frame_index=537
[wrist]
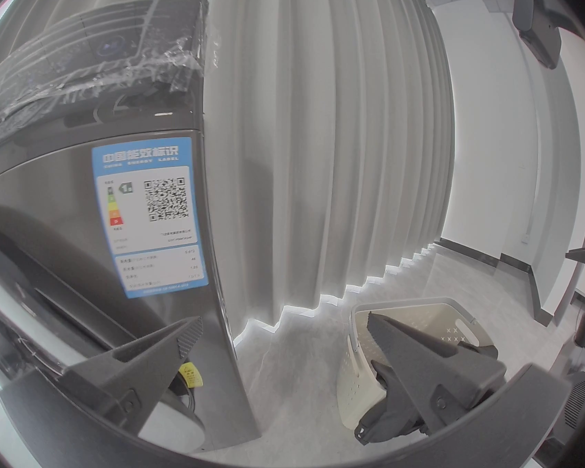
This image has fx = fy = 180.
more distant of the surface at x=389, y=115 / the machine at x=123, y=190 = The surface at x=389, y=115.
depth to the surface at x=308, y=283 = 84 cm.
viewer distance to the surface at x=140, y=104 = 7 cm.
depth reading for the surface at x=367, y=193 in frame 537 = 87 cm.
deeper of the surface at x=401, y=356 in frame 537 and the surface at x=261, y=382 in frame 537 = The surface at x=261, y=382 in frame 537.
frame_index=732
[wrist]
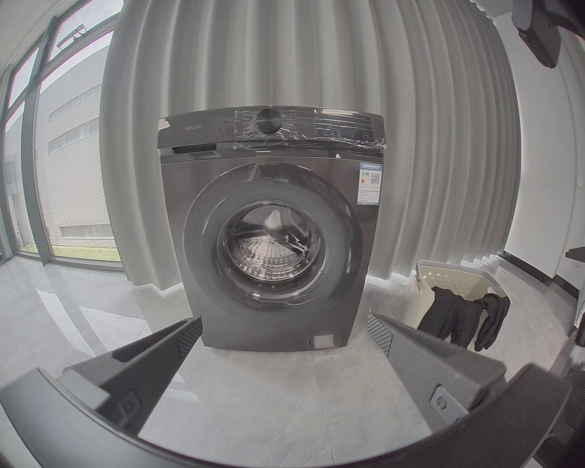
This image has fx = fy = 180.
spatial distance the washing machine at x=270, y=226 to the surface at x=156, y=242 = 76 cm.
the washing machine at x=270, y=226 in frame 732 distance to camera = 51 cm.
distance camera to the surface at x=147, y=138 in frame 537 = 8 cm.
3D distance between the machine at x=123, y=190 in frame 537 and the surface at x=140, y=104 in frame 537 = 5 cm.
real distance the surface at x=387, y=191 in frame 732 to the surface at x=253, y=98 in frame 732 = 86 cm.
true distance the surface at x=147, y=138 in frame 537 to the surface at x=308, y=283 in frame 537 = 83 cm.
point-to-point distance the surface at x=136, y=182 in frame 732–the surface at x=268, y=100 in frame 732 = 77 cm.
